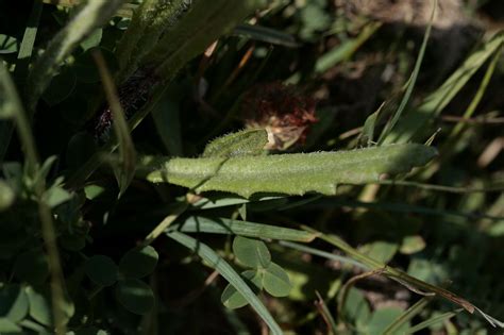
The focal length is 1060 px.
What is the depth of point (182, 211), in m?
0.24
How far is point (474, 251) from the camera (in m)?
0.29
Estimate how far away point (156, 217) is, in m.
0.25
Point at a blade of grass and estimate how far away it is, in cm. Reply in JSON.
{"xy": [118, 128], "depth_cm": 19.8}
